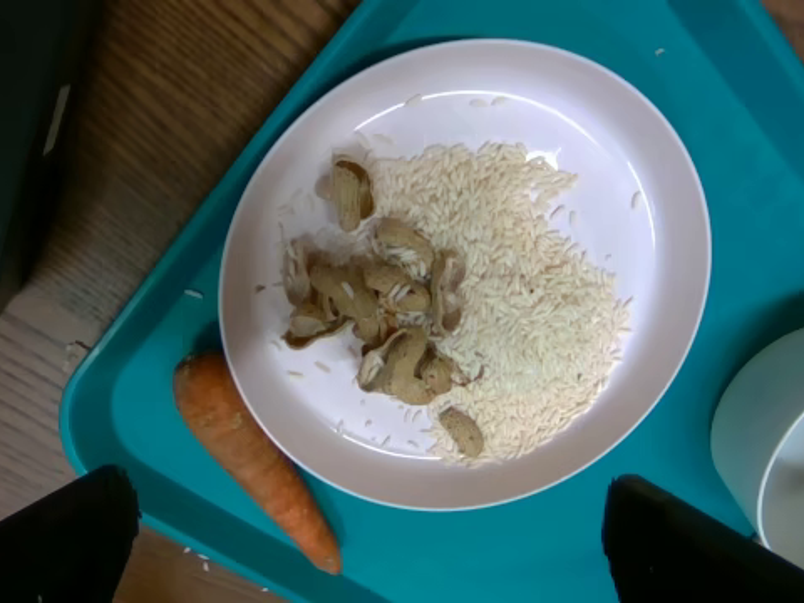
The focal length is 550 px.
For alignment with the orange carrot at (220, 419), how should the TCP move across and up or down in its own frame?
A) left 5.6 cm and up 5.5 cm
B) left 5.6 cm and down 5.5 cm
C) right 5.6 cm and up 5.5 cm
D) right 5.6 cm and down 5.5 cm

B

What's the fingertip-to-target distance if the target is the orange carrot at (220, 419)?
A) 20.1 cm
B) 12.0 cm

B

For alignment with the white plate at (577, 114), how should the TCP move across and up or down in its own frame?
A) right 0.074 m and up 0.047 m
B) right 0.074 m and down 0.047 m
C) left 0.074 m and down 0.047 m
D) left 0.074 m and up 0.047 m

A

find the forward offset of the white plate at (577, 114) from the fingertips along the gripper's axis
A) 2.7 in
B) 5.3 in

B

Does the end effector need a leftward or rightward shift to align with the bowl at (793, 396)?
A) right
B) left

A

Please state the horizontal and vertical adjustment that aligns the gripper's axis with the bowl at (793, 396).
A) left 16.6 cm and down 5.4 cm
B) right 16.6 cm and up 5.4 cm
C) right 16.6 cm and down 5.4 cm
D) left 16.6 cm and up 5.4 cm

C

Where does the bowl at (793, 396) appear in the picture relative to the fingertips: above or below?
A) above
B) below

A

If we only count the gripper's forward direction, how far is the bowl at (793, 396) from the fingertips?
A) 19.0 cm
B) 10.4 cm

B

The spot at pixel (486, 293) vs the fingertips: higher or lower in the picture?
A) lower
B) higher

B

